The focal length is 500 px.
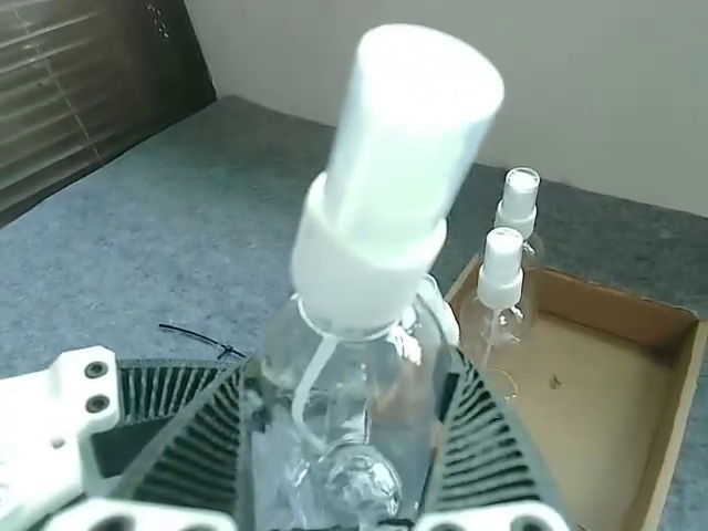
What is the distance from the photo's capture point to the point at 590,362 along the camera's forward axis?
35.1 cm

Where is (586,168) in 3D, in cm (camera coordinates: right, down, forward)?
(20.8, -9.2, 47.3)

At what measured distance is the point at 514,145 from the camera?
1.664ft

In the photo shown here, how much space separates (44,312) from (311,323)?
487mm

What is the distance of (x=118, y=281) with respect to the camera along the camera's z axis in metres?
0.503

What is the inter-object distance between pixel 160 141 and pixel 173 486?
2.390 feet

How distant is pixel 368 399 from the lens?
4.26 inches

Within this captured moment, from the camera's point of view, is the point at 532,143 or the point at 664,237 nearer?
the point at 664,237

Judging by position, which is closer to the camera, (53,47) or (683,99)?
(683,99)

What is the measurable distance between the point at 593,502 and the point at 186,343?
1.062 feet

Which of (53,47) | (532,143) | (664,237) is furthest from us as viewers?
(53,47)

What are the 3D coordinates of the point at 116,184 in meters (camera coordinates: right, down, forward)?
(-0.325, -0.107, 0.652)

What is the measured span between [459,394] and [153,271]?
1.524ft

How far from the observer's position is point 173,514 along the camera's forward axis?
0.232 feet

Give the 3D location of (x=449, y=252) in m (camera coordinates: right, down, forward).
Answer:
(0.077, -0.012, 0.459)

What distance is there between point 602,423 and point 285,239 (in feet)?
1.076

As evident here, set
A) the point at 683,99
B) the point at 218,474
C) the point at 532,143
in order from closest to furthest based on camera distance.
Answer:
the point at 218,474 → the point at 683,99 → the point at 532,143

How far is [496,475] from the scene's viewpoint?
0.279 ft

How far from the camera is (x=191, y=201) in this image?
0.593m

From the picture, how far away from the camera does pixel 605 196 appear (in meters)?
0.482

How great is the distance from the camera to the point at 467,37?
0.469 metres

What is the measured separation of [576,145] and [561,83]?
6.0 cm

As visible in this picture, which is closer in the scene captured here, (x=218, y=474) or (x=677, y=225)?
(x=218, y=474)
